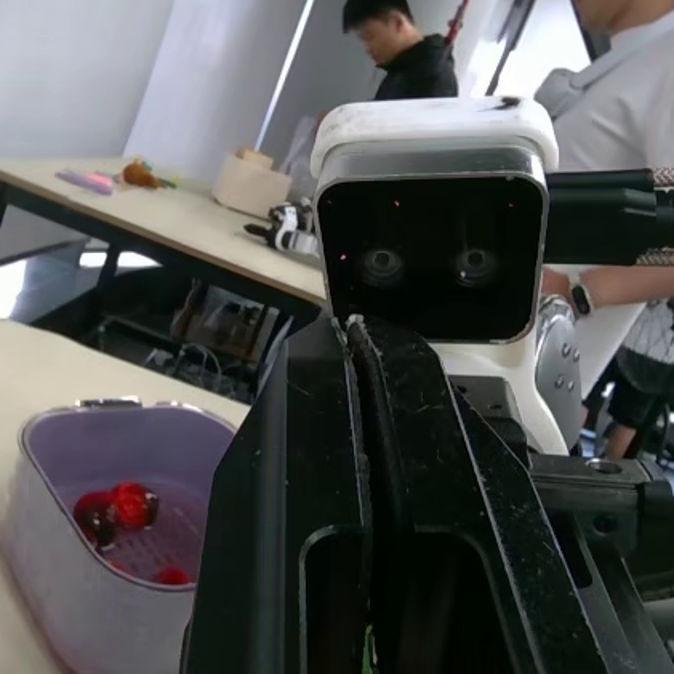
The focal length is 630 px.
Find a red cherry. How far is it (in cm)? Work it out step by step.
Location: (136, 505)
Opposite edges: (131, 483), (141, 527)
Size in pixels = √((141 - 131)² + (527 - 483)²) = 45 px
Physical size ≈ 2.7 cm
Distance from the camera = focal length × physical size / size in pixels = 630 × 2.7 / 45 = 37.8 cm
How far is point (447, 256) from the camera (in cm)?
12.2
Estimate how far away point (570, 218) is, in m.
0.124
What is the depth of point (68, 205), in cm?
113.7
